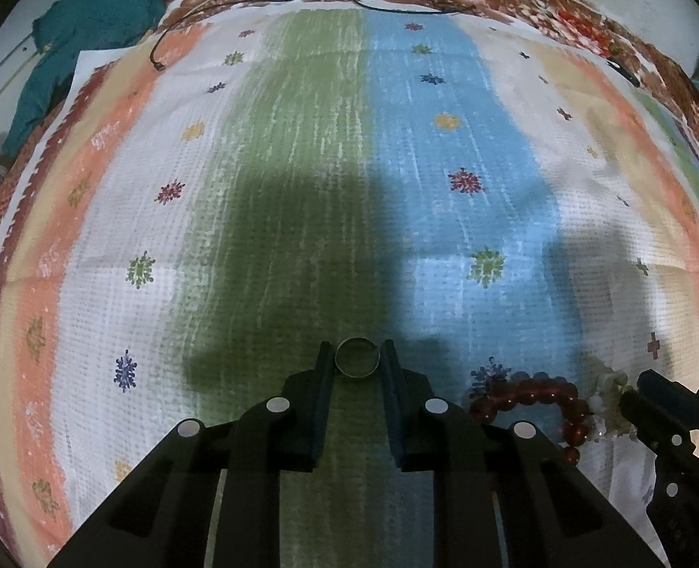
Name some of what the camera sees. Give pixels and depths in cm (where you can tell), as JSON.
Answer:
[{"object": "striped cloth", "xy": [303, 166], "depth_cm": 16.4}, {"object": "teal garment", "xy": [89, 37]}, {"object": "dark cord", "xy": [184, 18]}, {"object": "plain metal ring", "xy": [357, 357]}, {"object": "floral bedsheet", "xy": [532, 0]}]

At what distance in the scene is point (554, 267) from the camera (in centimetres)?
13.7

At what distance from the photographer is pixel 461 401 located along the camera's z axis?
0.119m

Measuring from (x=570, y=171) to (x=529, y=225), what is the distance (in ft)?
0.261

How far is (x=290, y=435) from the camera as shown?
67 mm

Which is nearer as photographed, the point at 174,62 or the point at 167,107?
the point at 167,107

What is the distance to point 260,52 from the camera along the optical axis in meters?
0.220

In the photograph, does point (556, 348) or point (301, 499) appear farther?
point (556, 348)

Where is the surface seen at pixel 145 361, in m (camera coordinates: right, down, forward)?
(-0.107, 0.041, 0.122)

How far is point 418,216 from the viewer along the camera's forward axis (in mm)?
151

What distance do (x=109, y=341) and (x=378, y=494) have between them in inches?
6.47

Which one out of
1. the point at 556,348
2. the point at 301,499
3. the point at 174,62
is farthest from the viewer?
the point at 174,62

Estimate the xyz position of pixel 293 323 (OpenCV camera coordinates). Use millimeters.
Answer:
(-26, 18, 132)

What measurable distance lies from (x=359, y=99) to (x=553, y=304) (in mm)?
190

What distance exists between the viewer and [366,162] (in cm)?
16.4

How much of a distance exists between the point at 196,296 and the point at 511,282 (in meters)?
0.163

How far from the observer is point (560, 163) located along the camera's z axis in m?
0.164

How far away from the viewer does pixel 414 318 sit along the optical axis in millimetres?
132
